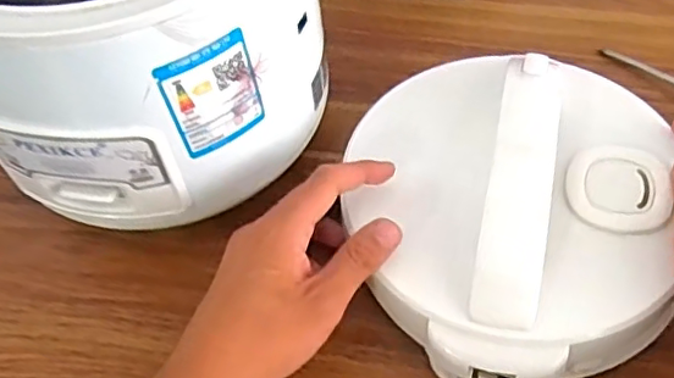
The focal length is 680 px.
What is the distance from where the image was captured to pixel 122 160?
336mm

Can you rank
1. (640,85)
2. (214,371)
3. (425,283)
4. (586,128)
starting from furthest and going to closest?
(640,85)
(586,128)
(425,283)
(214,371)

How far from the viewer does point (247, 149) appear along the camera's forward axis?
37.2cm

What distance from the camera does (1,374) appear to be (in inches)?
15.25

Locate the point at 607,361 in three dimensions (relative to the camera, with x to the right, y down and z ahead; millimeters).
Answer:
(142, 91, 347)

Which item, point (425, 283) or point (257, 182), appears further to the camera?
point (257, 182)

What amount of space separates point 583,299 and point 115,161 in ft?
0.79

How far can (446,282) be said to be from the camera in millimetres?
347

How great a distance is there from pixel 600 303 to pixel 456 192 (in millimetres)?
96

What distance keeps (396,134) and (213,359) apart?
169 millimetres

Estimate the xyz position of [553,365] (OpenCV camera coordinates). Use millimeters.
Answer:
(105, 86, 324)

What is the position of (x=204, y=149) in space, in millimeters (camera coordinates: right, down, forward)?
(-67, -20, 350)

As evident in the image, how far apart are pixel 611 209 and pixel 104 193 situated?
0.27 metres

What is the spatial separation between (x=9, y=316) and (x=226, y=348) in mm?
165

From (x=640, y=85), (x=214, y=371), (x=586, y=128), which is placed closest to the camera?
(x=214, y=371)

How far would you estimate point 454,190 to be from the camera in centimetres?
37.6

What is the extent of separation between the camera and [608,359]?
13.60 inches

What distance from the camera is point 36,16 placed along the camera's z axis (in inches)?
11.26

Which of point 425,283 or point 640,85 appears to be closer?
point 425,283

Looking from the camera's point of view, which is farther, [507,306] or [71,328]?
[71,328]

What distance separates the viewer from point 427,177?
0.39m

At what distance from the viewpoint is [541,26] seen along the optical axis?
1.635ft

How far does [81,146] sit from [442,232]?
185mm
